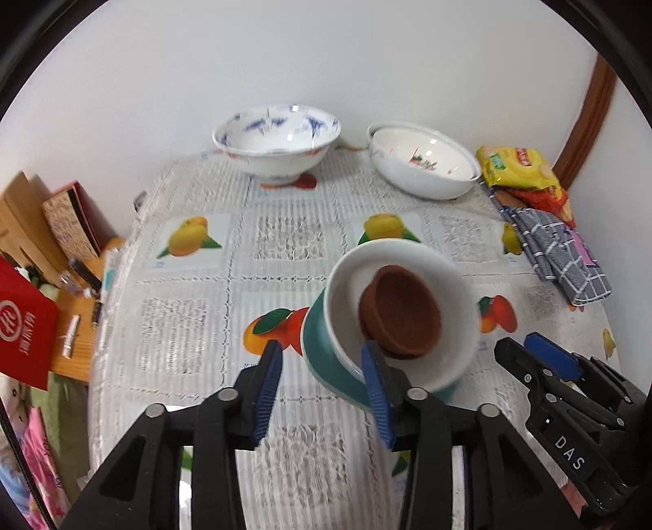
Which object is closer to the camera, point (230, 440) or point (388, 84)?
point (230, 440)

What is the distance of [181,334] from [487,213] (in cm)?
48.6

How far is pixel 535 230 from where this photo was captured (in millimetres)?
293

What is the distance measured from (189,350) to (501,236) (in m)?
0.462

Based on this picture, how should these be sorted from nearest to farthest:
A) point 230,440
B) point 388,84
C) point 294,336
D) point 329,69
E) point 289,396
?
point 230,440
point 289,396
point 294,336
point 329,69
point 388,84

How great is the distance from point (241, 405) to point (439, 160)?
1.585 ft

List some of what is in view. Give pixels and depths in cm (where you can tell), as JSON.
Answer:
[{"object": "folded grey checked cloth", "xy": [558, 253]}, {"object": "red bag", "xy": [22, 330]}, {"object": "blue-patterned bowl", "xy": [277, 141], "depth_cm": 36.8}, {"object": "small bowl", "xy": [401, 314], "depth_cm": 18.1}, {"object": "large white bowl", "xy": [423, 163], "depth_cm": 39.7}, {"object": "teal plate", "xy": [326, 351]}]

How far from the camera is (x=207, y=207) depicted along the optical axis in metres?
0.312

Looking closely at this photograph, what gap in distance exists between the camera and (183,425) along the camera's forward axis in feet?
0.210

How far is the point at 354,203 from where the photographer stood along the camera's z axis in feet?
1.092

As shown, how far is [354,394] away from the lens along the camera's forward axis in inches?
6.66

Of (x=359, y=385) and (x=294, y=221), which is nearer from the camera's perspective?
(x=359, y=385)

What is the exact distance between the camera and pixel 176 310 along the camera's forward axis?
0.756 ft

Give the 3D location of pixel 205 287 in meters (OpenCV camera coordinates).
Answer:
(-0.124, 0.004, 0.247)

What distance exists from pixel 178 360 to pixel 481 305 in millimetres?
339

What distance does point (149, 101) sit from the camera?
0.277 metres

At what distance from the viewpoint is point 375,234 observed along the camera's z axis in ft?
0.964

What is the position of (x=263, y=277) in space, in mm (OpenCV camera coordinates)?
(-62, -7, 259)
